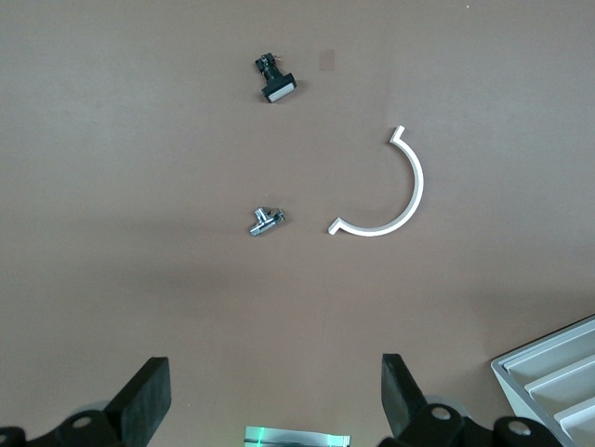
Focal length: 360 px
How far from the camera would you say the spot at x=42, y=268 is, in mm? around 618 millimeters
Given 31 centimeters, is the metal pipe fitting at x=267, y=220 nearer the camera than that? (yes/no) no
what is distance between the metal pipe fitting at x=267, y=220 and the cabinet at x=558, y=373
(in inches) around 19.1 inches
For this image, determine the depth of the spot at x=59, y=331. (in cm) around 64.0 centimeters
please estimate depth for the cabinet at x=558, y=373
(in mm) around 522 millimeters
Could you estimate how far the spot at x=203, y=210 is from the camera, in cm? around 58.7 centimeters
